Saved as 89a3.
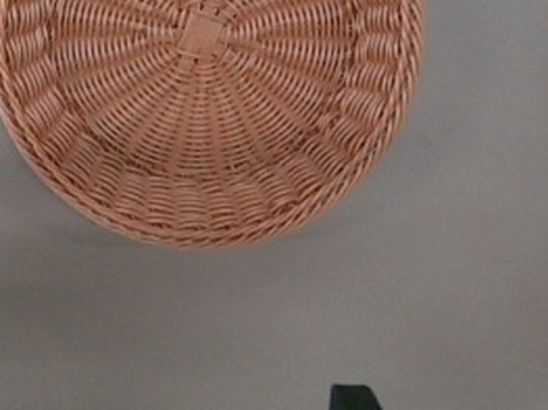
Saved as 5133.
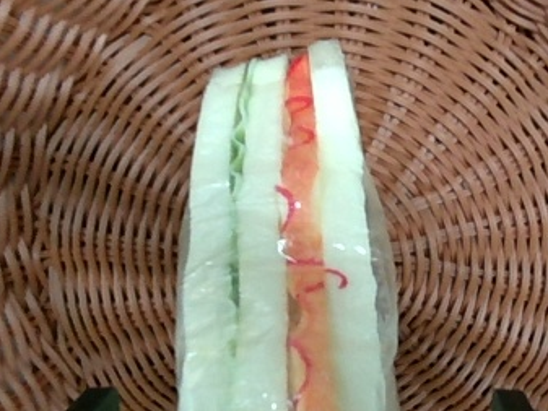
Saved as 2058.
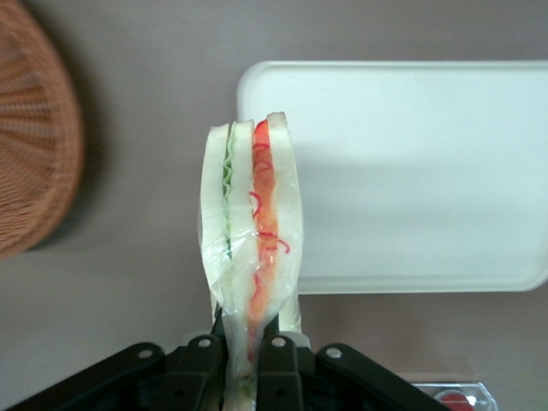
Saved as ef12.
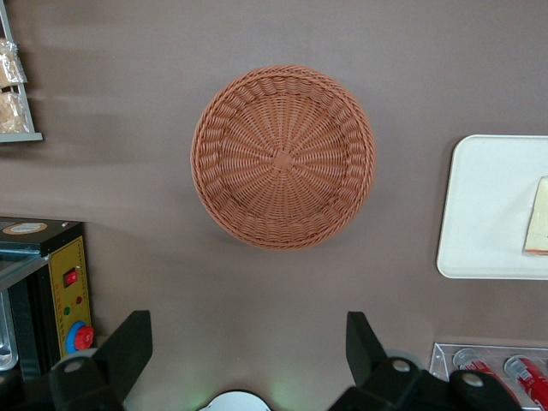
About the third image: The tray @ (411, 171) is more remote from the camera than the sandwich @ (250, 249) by 0.24 metres.
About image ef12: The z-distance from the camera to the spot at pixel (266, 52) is 0.54 metres.
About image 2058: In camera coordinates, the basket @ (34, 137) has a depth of 0.34 metres.
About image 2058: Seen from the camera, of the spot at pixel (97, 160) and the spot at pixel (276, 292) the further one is the spot at pixel (97, 160).
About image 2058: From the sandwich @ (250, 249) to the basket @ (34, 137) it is 0.33 metres.
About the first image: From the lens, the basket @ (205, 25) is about 0.57 metres away.
